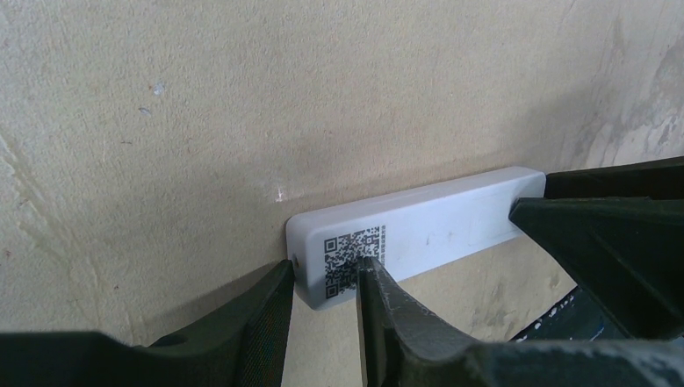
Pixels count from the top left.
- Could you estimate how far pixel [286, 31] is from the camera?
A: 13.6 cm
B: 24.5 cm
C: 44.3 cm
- A
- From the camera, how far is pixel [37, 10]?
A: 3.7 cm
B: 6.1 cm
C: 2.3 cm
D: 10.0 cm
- D
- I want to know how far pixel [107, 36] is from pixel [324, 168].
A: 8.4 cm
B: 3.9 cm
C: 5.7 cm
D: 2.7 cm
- A
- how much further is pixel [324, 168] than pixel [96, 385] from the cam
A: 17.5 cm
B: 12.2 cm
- B
